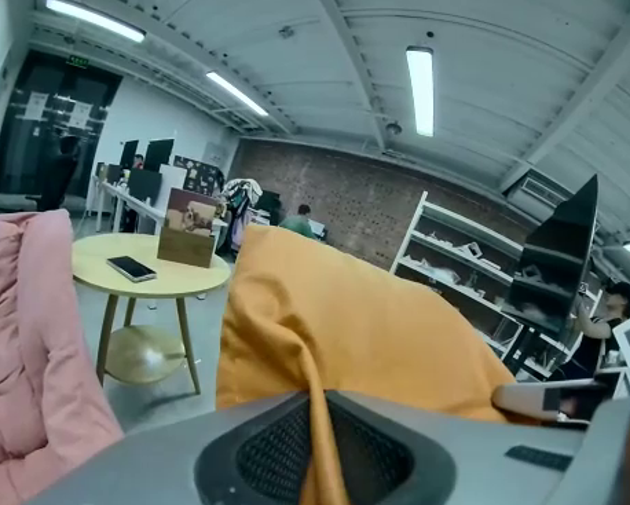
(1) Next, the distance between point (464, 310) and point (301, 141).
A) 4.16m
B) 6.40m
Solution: A
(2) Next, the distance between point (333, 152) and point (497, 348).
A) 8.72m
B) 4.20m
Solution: B
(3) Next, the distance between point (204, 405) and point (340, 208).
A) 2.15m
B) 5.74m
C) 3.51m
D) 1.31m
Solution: C
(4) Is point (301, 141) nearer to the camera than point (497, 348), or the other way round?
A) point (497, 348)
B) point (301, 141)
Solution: A
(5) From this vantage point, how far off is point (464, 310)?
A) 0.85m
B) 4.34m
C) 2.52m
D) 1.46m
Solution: C
